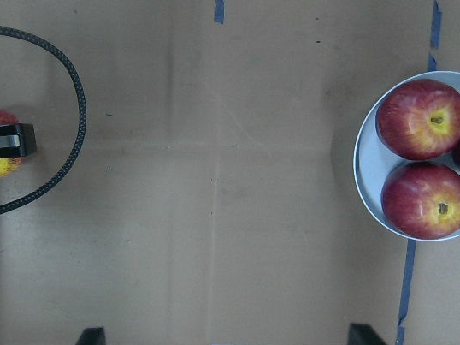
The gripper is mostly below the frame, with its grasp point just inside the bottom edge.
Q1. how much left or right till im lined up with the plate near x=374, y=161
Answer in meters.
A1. 0.183 meters to the right

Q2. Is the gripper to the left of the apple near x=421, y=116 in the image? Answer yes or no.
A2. yes

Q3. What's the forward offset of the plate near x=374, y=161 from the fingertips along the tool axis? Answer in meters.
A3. around 0.284 meters

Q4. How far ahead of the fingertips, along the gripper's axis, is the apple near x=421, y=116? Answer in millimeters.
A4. around 222 millimeters

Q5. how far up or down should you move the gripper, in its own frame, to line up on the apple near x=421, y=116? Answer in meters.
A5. 0.106 meters up

